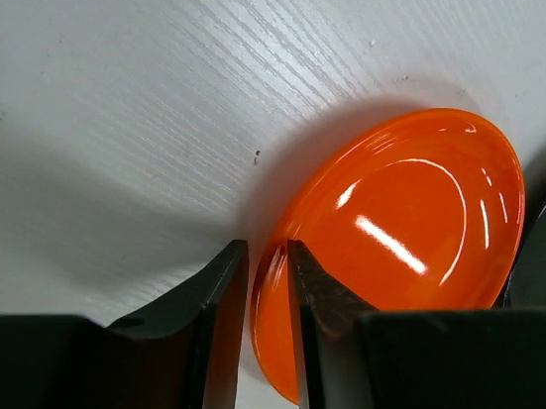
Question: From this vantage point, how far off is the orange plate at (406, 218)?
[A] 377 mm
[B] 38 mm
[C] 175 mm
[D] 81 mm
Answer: [C]

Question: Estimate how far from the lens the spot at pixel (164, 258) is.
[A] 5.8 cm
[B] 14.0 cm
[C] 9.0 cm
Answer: [B]

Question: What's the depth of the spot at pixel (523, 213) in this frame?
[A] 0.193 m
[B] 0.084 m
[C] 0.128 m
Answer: [A]

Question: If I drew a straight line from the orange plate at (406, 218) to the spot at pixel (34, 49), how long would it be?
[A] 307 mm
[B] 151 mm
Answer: [B]

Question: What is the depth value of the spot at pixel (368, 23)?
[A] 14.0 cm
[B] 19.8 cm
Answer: [A]

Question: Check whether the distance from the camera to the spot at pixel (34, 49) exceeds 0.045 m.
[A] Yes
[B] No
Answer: [A]

